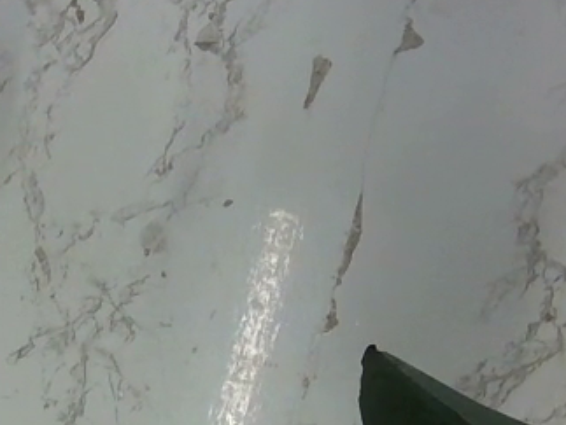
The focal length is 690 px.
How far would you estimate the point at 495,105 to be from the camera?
25.9 centimetres

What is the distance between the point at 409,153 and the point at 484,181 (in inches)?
1.10

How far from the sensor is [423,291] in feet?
0.854

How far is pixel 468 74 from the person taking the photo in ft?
0.860

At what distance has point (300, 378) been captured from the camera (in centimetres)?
27.0

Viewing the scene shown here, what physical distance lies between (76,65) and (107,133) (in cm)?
3.7

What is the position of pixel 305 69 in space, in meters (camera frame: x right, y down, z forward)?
(0.008, -0.056, 0.279)

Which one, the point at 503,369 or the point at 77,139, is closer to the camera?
the point at 503,369

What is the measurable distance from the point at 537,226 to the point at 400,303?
53 millimetres

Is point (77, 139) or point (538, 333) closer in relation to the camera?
point (538, 333)

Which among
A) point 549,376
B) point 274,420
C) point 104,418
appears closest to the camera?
point 549,376

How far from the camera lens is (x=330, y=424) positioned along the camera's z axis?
10.44 inches

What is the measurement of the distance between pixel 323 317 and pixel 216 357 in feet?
0.158

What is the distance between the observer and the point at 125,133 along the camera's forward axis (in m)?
0.300

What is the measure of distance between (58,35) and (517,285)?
22.3 cm

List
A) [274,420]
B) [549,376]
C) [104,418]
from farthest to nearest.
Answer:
[104,418] → [274,420] → [549,376]

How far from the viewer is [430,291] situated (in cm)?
25.9

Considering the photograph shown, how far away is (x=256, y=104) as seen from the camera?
0.284 metres

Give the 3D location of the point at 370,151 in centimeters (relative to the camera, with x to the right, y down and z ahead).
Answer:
(3.2, -2.3, 27.0)

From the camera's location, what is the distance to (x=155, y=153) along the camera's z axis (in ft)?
0.970

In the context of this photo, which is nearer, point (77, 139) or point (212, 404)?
point (212, 404)

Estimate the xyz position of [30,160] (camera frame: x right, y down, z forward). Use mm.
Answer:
(-119, -25, 314)

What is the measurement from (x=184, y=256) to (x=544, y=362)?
0.141m
